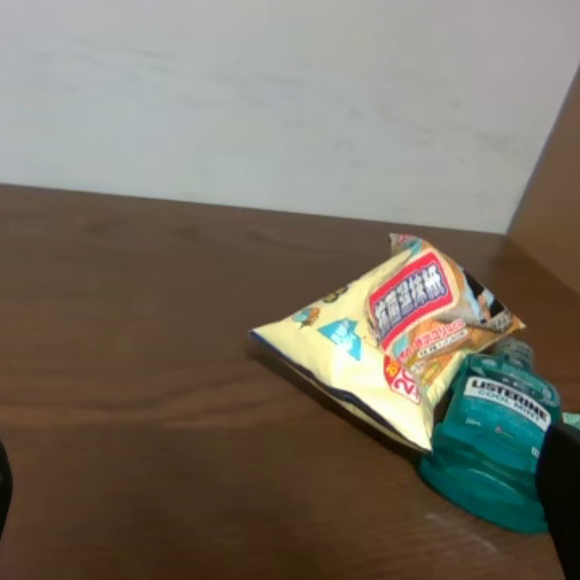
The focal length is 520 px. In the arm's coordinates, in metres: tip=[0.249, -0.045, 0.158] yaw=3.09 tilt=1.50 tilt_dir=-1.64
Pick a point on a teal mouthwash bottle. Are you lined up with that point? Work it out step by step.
Teal mouthwash bottle: pixel (477, 468)
Where the gripper would land if lowered straight down: below the image
Gap right in the image ≈ 0.152 m
Gap up in the image ≈ 0.151 m
Image right, in the arm's axes = (cos(yaw), sin(yaw)) = (cos(3.09), sin(3.09)) = (-0.999, 0.052)
Image up, in the arm's axes = (-sin(yaw), cos(yaw)) = (-0.052, -0.999)
Move = gap right × image right + gap up × image up = 0.152 × (-0.999, 0.052) + 0.151 × (-0.052, -0.999) = (-0.160, -0.143) m
New position = tip + move = (0.249, -0.045) + (-0.160, -0.143) = (0.089, -0.188) m
Distance to move = √((-0.160)² + (-0.143)²) = 0.215 m
Lined up (within 0.02 m)? 0.215 ≥ 0.02, so no
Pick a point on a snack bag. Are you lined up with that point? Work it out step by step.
Snack bag: pixel (381, 339)
Where the gripper would land if lowered straight down: below the image
Gap right in the image ≈ 0.101 m
Gap up in the image ≈ 0.232 m
Image right, in the arm's axes = (cos(yaw), sin(yaw)) = (cos(3.09), sin(3.09)) = (-0.999, 0.052)
Image up, in the arm's axes = (-sin(yaw), cos(yaw)) = (-0.052, -0.999)
Move = gap right × image right + gap up × image up = 0.101 × (-0.999, 0.052) + 0.232 × (-0.052, -0.999) = (-0.113, -0.227) m
New position = tip + move = (0.249, -0.045) + (-0.113, -0.227) = (0.136, -0.272) m
Distance to move = √((-0.113)² + (-0.227)²) = 0.254 m
Lined up (within 0.02 m)? 0.254 ≥ 0.02, so no
